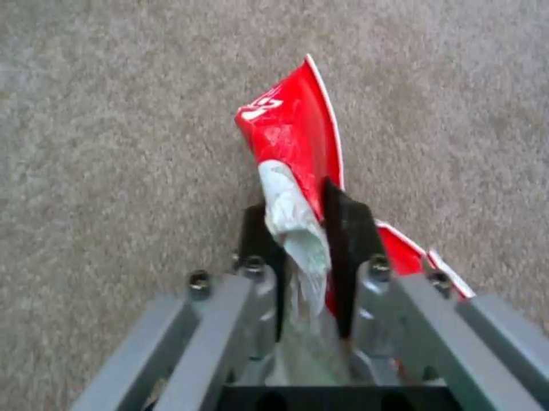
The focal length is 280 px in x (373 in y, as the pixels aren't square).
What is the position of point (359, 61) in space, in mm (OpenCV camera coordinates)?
(56, -72, 185)

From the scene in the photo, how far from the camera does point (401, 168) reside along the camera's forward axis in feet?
0.514

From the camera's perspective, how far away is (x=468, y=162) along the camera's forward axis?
0.163 meters

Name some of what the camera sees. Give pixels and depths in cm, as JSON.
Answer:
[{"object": "red wrapper", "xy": [297, 127], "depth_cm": 12.0}, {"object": "crumpled red-and-white wrapper", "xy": [297, 149], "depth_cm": 11.6}]

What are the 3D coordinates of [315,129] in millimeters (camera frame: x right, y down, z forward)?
(18, -26, 128)

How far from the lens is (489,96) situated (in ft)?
0.611

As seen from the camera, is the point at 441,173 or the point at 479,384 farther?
the point at 441,173

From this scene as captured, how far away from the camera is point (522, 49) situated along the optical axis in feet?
0.684

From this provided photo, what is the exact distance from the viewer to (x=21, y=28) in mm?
164

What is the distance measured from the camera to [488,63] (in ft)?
0.651

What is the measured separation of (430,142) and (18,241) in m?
0.213

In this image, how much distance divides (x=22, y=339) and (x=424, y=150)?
0.669ft

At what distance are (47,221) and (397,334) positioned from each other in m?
0.147

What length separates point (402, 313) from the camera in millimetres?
74

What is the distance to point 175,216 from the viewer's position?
13.3cm

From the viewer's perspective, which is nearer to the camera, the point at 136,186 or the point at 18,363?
the point at 18,363

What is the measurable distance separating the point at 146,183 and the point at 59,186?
1.56 inches

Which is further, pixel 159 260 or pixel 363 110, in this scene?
pixel 363 110
